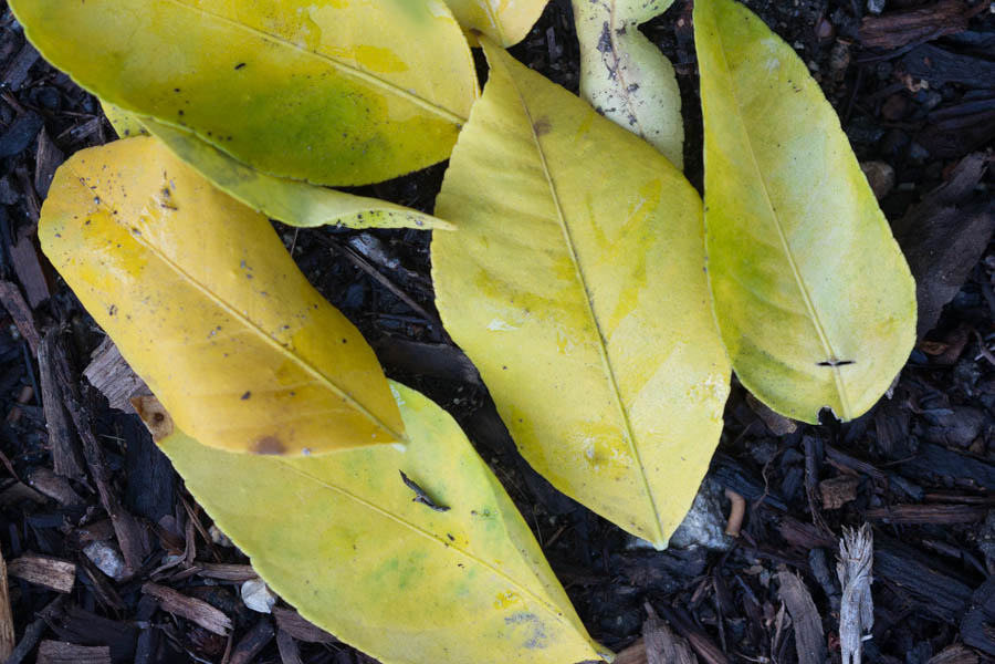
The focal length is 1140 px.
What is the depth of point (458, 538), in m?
0.218
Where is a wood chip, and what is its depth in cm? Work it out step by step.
Location: (56, 412)
Endpoints: (45, 333), (69, 477)
Span in the image = √((69 − 45)² + (477 − 333)²) = 146 px
Real span ≈ 3.1 cm
Depth = focal length × real span / span in the image = 1140 × 3.1 / 146 = 24.2 cm
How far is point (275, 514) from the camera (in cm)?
21.3
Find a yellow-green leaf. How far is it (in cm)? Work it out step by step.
Location: (583, 297)
Endpoints: (490, 44), (662, 545)
Span in the image = √((662 − 490)² + (545 − 44)²) = 530 px
Real span ≈ 9.8 cm
Depth = focal length × real span / span in the image = 1140 × 9.8 / 530 = 21.1 cm
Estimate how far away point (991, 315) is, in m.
0.236
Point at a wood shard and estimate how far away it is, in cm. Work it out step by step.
Location: (189, 609)
Endpoints: (143, 585), (230, 629)
Span in the image = √((230 − 143)² + (629 − 585)²) = 97 px
Real span ≈ 2.1 cm
Depth = focal length × real span / span in the image = 1140 × 2.1 / 97 = 24.7 cm
